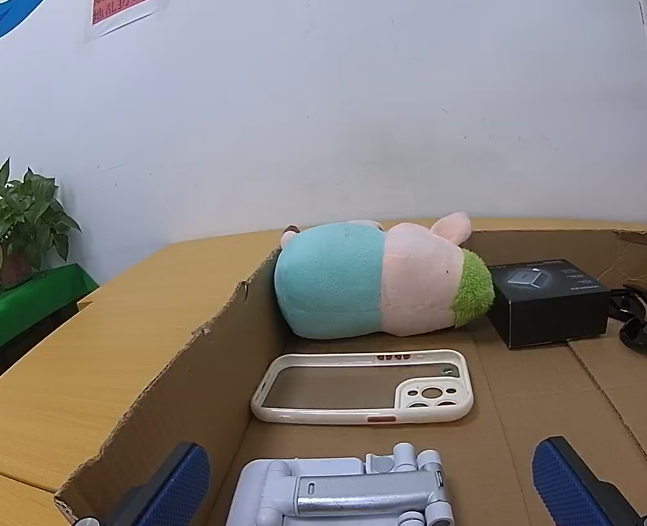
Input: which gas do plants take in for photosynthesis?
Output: Carbon dioxide
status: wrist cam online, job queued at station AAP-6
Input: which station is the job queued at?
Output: AAP-6
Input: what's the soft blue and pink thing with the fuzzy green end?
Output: It's a plush toy lying on its side.
Input: How much distance separates the camera from the plush toy at pixel (379, 288) (cm)? Digits only.
Output: 29.8
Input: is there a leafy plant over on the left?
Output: Yes, there is.
Input: Depth check: is point (79, 165) in front of point (637, 464) from the camera's point of view?
Output: Nope
Input: Work out whether the phone case at pixel (363, 390) or the folded phone stand at pixel (341, 514) is the more distant one.
Output: phone case
Input: ok so point (545, 288) and point (89, 486), which one is further away from the camera in this shot
Output: point (545, 288)
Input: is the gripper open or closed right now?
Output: The gripper is open, with its two blue pads wide apart.
